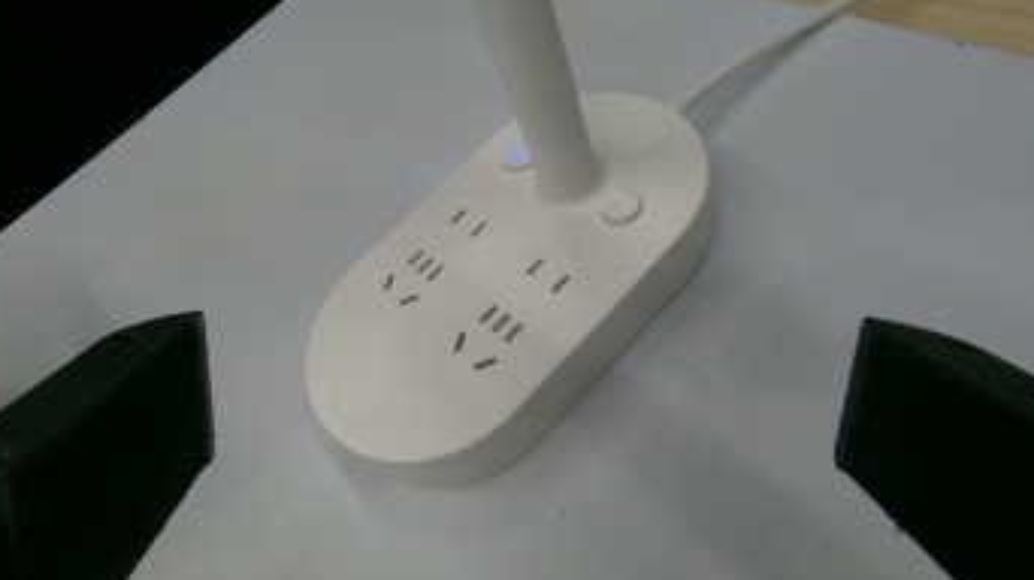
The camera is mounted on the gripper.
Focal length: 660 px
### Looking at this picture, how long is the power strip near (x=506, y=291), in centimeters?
close to 17 centimeters

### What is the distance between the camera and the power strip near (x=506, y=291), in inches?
Roughly 9 inches from the viewpoint.

